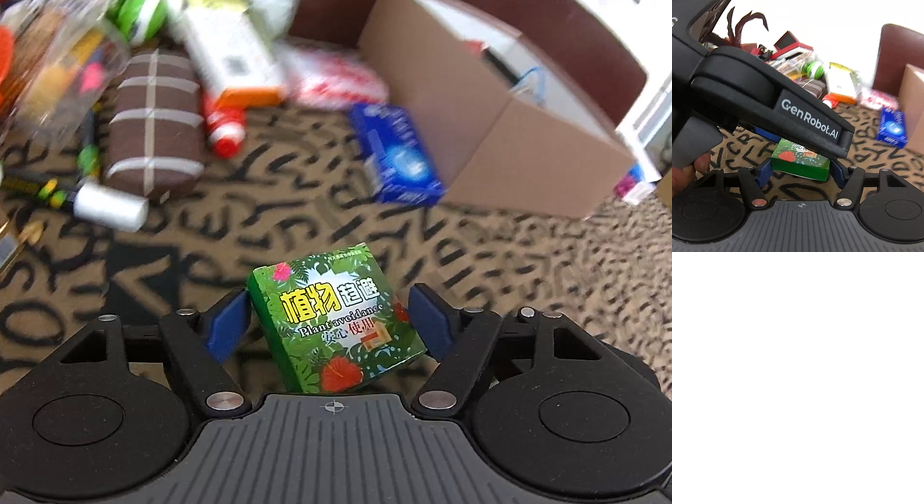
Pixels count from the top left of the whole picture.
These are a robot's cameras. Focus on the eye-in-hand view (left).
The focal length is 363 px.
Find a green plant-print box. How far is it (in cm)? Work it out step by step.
Location: (338, 318)
Edge pixels: (268, 344), (393, 292)
Size in the image = √((393 - 268)² + (344 - 292)²) = 135 px
True size ≈ 5.3 cm
Depth = focal length × true size / size in the image = 363 × 5.3 / 135 = 14.3 cm
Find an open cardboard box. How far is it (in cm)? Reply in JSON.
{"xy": [501, 107], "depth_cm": 23.1}
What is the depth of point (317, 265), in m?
0.139
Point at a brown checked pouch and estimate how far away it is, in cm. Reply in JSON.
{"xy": [154, 125], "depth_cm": 19.5}
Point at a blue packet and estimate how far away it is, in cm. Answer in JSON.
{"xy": [397, 156], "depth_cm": 29.3}
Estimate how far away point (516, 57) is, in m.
0.500
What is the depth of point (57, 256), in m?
0.155
